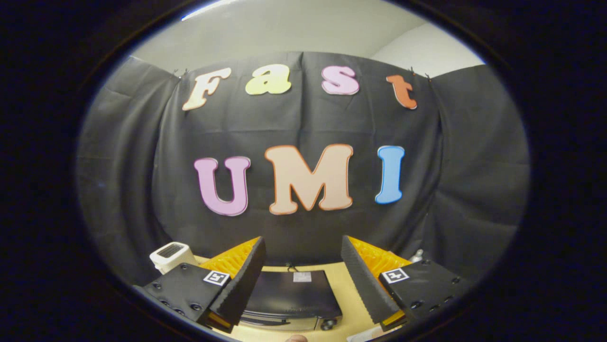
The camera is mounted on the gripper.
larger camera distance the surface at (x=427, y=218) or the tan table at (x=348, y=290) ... The surface at (x=427, y=218)
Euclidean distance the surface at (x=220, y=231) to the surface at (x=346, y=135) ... 772 millimetres
